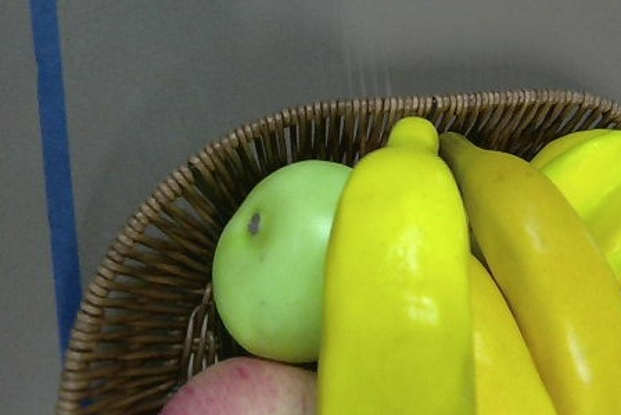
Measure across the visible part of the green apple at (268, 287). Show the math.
Real span ≈ 6.8 cm
Opposite edges: (257, 355), (291, 163)
Span in the image = √((291 - 257)² + (355 - 163)²) = 195 px
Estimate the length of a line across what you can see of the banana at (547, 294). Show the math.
Real span ≈ 3.5 cm
Opposite edges: (513, 310), (609, 266)
Span in the image = √((609 - 513)² + (310 - 266)²) = 106 px
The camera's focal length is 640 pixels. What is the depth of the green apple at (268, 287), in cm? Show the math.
Depth = focal length × real span / span in the image = 640 × 6.8 / 195 = 22.3 cm
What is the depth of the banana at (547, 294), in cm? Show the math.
Depth = focal length × real span / span in the image = 640 × 3.5 / 106 = 21.1 cm
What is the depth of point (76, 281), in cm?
25.7
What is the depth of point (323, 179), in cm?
22.9
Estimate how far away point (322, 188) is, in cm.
22.7
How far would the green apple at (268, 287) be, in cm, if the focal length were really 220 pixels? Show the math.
Depth = focal length × real span / span in the image = 220 × 6.8 / 195 = 7.7 cm
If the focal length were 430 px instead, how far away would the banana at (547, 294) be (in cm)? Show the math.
Depth = focal length × real span / span in the image = 430 × 3.5 / 106 = 14.2 cm
